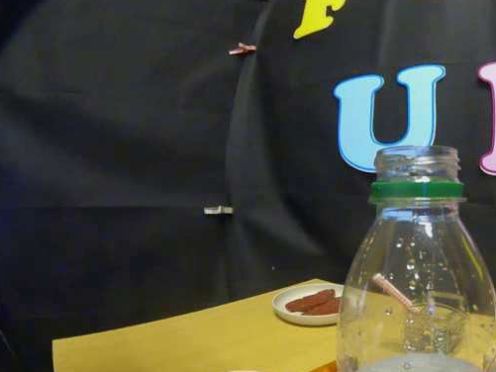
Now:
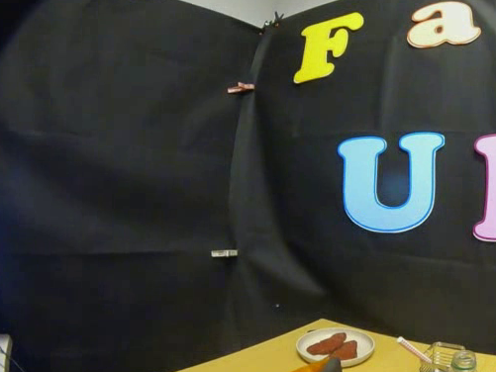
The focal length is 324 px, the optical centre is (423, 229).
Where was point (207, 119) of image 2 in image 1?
[207, 78]
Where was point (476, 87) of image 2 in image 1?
[478, 21]
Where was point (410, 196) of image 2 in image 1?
[408, 130]
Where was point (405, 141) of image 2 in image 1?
[403, 76]
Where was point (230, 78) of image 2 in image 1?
[231, 41]
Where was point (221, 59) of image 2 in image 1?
[223, 25]
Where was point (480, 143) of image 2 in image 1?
[484, 71]
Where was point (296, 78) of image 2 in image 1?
[296, 34]
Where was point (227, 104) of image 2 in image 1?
[228, 65]
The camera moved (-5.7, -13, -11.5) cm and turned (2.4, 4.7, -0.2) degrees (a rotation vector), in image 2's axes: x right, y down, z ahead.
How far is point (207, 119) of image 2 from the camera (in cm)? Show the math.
In image 1: (207, 78)
Lens distortion: too large to triangulate
Depth by eye ~ 93.3 cm
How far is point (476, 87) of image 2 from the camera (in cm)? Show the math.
In image 1: (478, 21)
Lens distortion: too large to triangulate
Depth by eye ~ 78.5 cm
